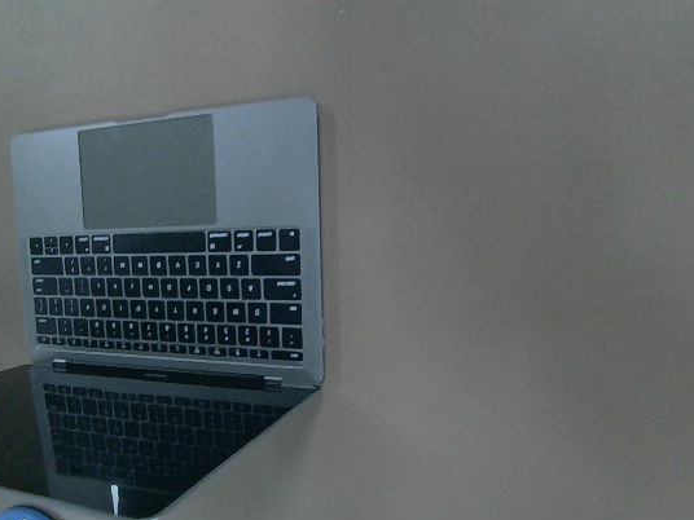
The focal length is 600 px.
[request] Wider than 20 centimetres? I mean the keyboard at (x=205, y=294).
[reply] no
